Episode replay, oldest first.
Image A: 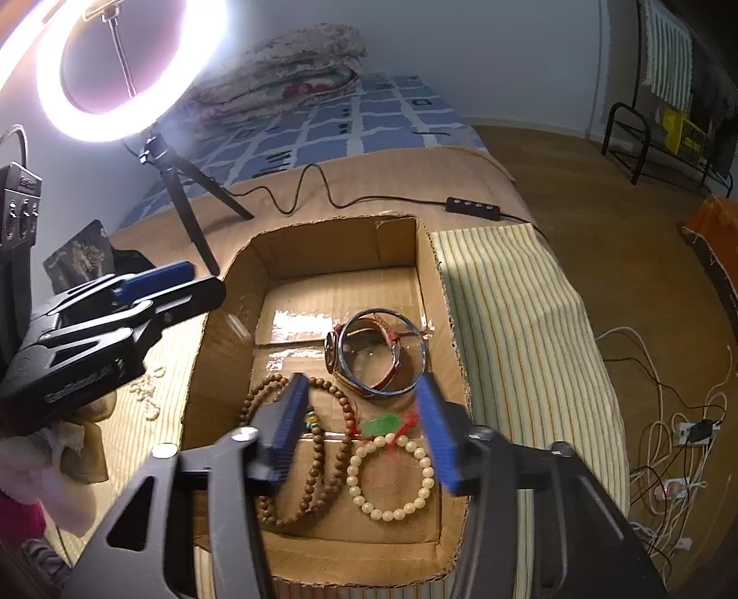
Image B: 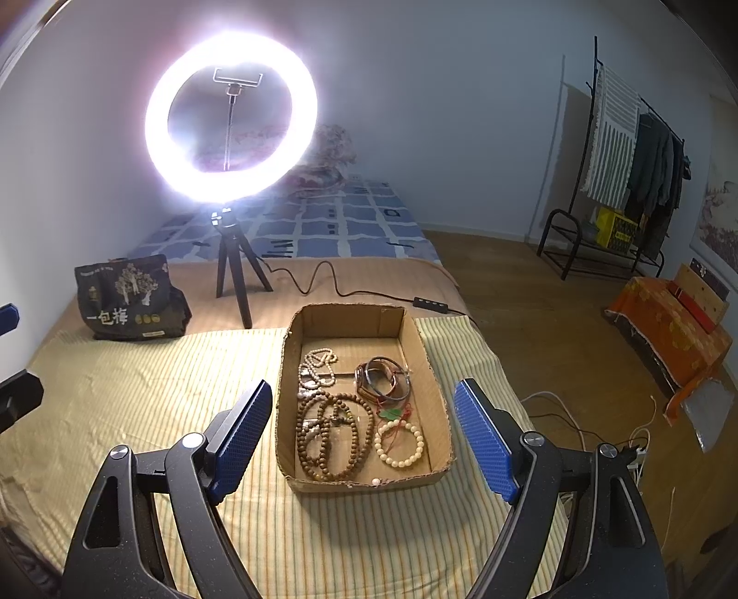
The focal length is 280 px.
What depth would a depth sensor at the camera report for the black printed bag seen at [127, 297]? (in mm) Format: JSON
{"value_mm": 362}
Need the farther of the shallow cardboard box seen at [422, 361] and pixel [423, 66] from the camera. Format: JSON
{"value": "pixel [423, 66]"}
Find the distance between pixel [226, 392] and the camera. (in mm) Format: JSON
{"value_mm": 346}
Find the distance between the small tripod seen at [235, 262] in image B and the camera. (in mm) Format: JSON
{"value_mm": 435}
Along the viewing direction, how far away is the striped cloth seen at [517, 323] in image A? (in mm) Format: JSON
{"value_mm": 219}
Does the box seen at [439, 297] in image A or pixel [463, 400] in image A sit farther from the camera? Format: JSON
{"value": "box seen at [439, 297] in image A"}
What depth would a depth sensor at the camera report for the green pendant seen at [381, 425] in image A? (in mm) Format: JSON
{"value_mm": 190}
